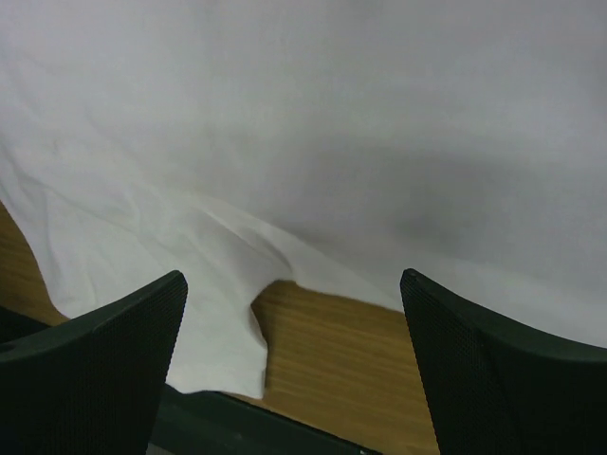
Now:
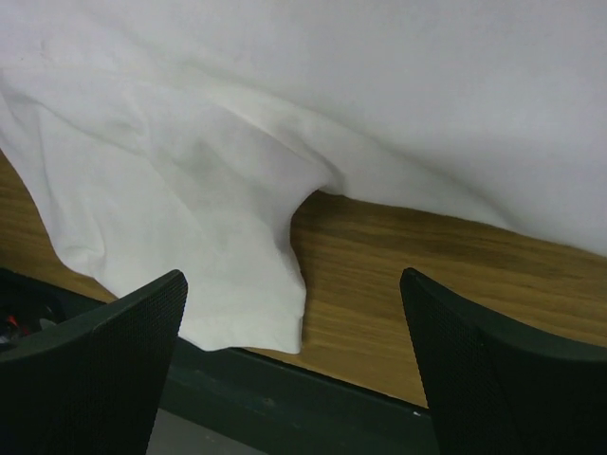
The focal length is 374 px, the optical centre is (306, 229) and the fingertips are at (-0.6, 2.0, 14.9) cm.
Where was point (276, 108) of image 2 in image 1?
[241, 216]
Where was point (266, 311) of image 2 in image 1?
[235, 363]
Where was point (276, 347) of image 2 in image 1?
[243, 392]
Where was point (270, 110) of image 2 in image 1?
[237, 217]
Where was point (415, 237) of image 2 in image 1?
[352, 315]
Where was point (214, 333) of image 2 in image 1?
[192, 378]
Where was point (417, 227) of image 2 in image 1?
[353, 309]
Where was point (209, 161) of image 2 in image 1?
[187, 246]
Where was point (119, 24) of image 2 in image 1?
[119, 141]
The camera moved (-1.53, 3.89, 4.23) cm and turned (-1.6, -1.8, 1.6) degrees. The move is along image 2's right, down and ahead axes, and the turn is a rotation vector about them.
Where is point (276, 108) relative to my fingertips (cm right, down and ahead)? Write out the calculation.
Same point in image 1: (241, 216)
Lens distortion: small
Corrected for the turn = (241, 216) rotated by (1.6, 1.8, -1.6) degrees = (252, 207)
Shift in y = 207 − 108 = 99 px
Pixels from centre = 207 − 229 = -22 px
Depth = (focal length × move down − pixels from centre × move ahead) / shift = (374 × 3.89 − (-22) × 4.23) / 99 = (1454.86 − (-93.06)) / 99 = 1547.92 / 99 = 15.6 cm
Right of the camera = (x − centre x) × depth / focal length = (276 − 306) × 15.6 / 374 = -1.3 cm
Down from the camera = (y − centre y) × depth / focal length = (108 − 229) × 15.6 / 374 = -5.0 cm
From the fingertips = (right, down, depth) − fingertips = (-1.3, -5.0, 15.6) − (-0.6, 2.0, 14.9) = (-0.7, -7.0, 0.7) cm
If I closed now, would that point be between the fingertips? no
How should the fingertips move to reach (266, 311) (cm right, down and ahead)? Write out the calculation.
Same point in image 1: (235, 363)
Lens distortion: small
Corrected for the turn = (235, 363) rotated by (1.6, 1.8, -1.6) degrees = (251, 352)
Shift in y = 352 − 311 = 41 px
Pixels from centre = 352 − 229 = 123 px
Depth = (focal length × move down − pixels from centre × move ahead) / shift = (374 × 3.89 − 123 × 4.23) / 41 = (1454.86 − 520.29) / 41 = 934.57 / 41 = 22.8 cm
Right of the camera = (x − centre x) × depth / focal length = (266 − 306) × 22.8 / 374 = -2.4 cm
Down from the camera = (y − centre y) × depth / focal length = (311 − 229) × 22.8 / 374 = 5.0 cm
From the fingertips = (right, down, depth) − fingertips = (-2.4, 5.0, 22.8) − (-0.6, 2.0, 14.9) = (-1.8, 3.0, 7.9) cm
If I closed now, would that point be between the fingertips? no
